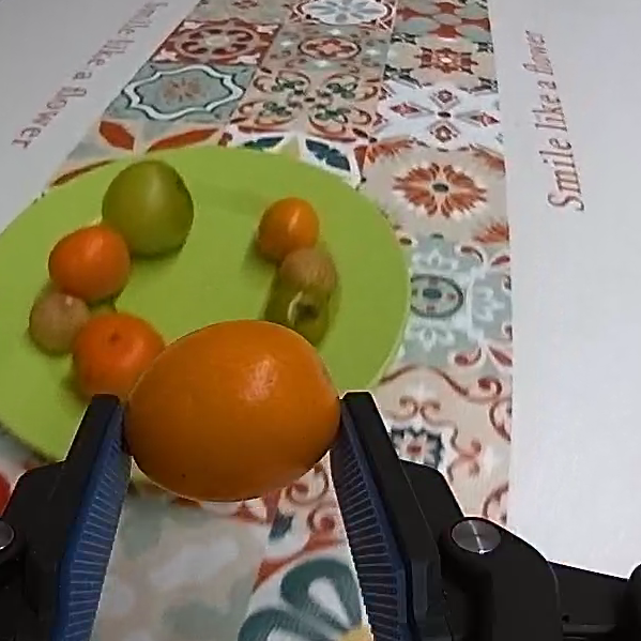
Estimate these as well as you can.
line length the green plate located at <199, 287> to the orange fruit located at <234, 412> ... 233 millimeters
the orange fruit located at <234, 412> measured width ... 36 millimeters
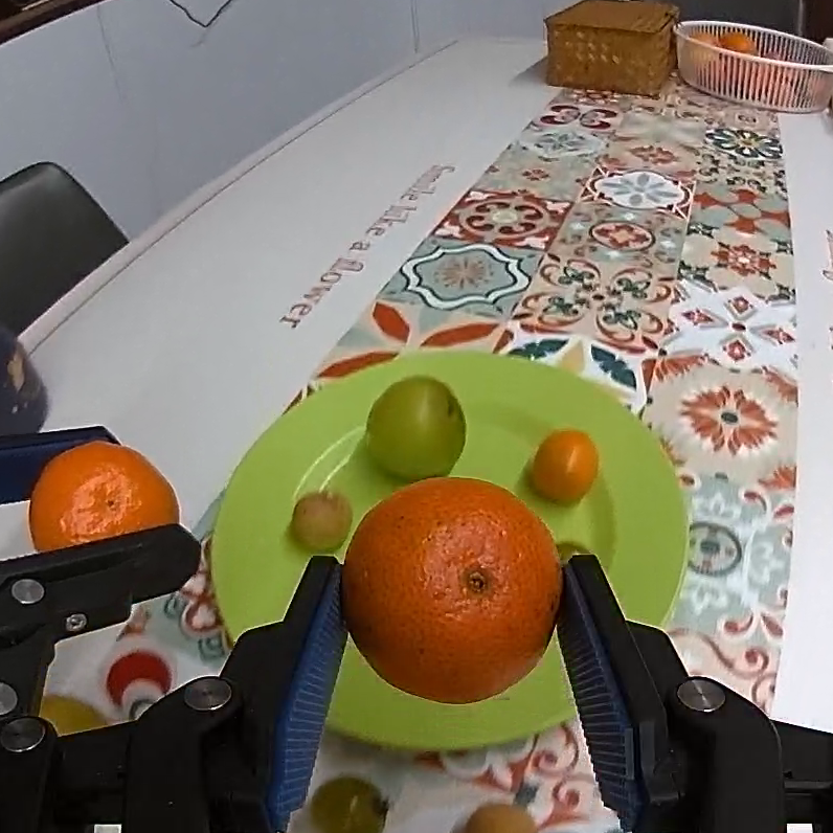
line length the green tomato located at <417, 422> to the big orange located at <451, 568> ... 198 millimeters
